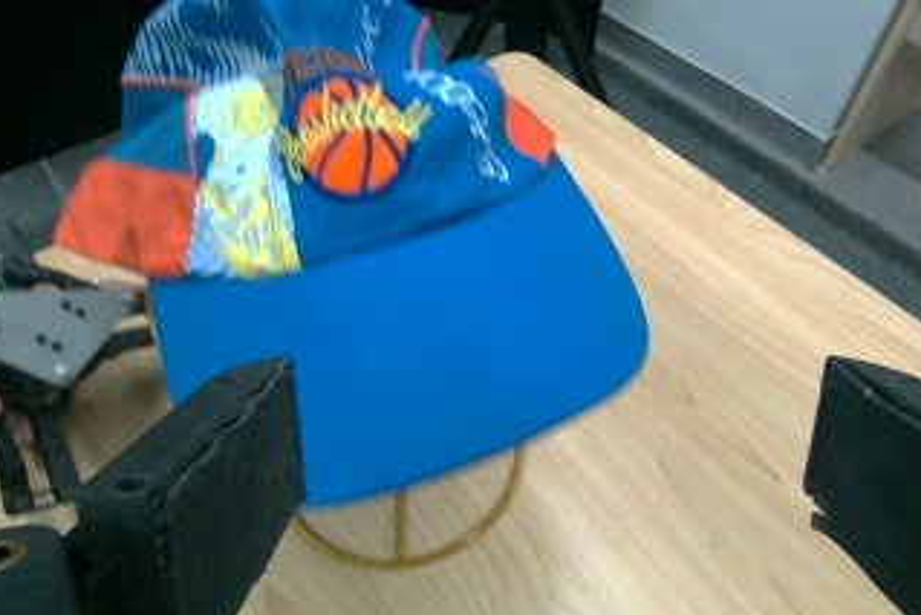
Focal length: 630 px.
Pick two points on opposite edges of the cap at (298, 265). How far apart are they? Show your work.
Physical span ≈ 14.7 cm
Edge pixels: (165, 366), (518, 101)
Span in the image = √((518 − 165)² + (366 − 101)²) = 441 px
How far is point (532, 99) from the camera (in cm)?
62.5
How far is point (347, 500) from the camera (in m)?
0.147
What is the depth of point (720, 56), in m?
1.549
